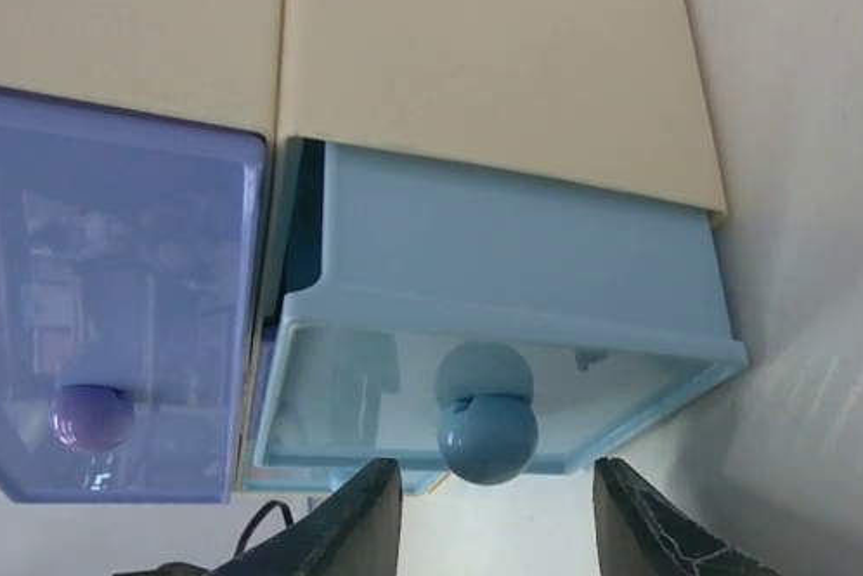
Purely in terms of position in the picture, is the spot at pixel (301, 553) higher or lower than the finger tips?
Lower.

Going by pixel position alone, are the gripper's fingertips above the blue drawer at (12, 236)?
No.

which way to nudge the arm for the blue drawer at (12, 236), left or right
Left.

